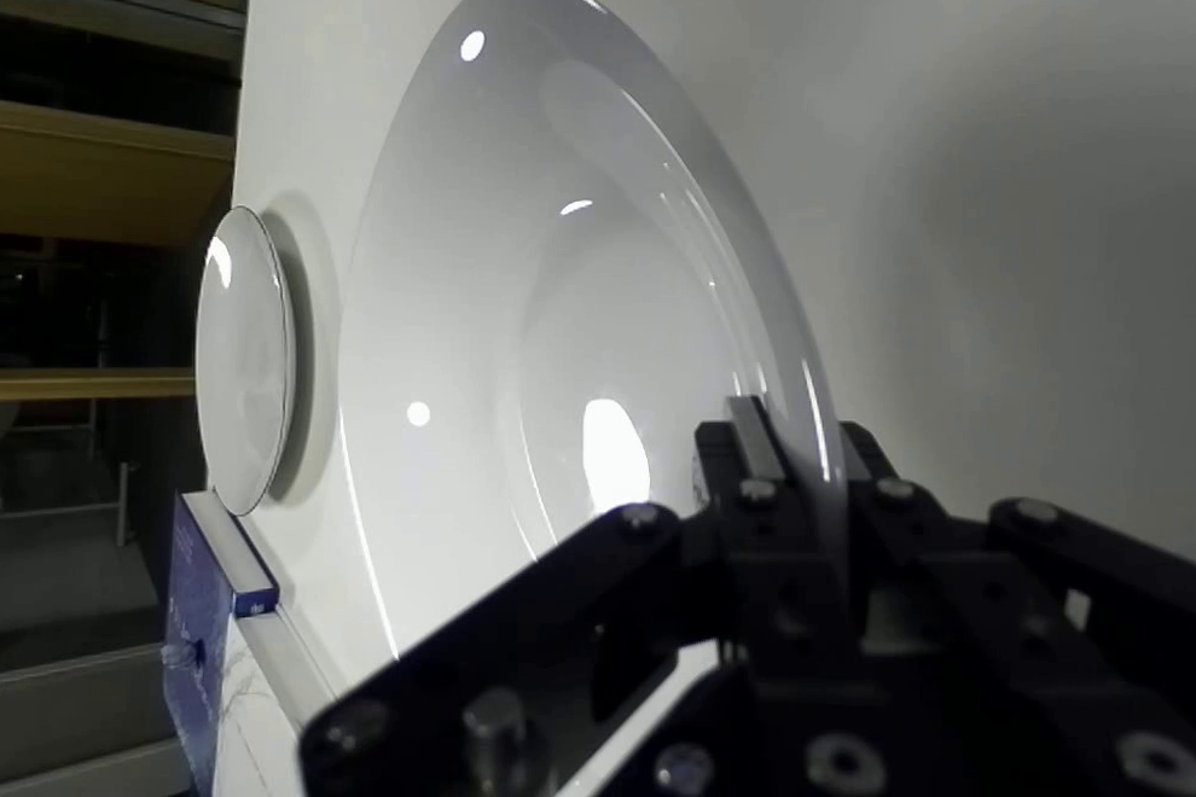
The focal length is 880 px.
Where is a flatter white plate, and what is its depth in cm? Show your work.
Location: (243, 352)
Edge pixels: (244, 208), (244, 513)
Size in pixels = 513 − 208 = 305 px
Physical size ≈ 22.6 cm
Depth = focal length × physical size ÷ size in pixels = 880 × 22.6 ÷ 305 = 65.2 cm
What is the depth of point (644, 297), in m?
0.221
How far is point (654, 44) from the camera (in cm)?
34.3
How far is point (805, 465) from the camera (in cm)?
14.2
